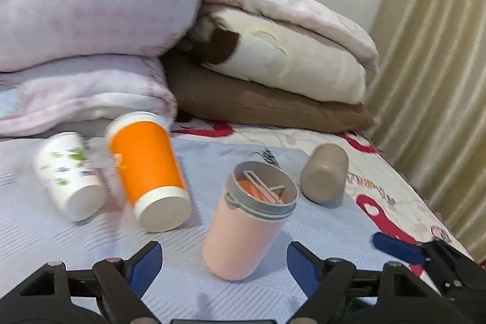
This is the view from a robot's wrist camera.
Tracing a straight line with your finger from the pink cup @ (247,223) toward the small white leaf-print cup @ (66,172), do you move right or left? Answer in JSON.

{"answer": "left"}

If pixel rows were numbered from the bottom of the photo upward, which of the pink cup @ (247,223) or the beige cap-like cup @ (324,174) would sit on a higher-numbered row? Answer in JSON.

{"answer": "the beige cap-like cup"}

If I add a logo on one half, which half keeps it off the beige cap-like cup @ (324,174), right or left? Answer in JSON.

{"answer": "left"}

With x increasing toward the image's left edge, which of the orange cup @ (137,138) or the pink cup @ (247,223) has the smaller x? Answer in JSON.

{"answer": "the pink cup"}

Suppose someone rolled the small white leaf-print cup @ (66,172) directly at the beige cap-like cup @ (324,174). Would it head toward the left or right of the photo? Answer in JSON.

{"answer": "right"}

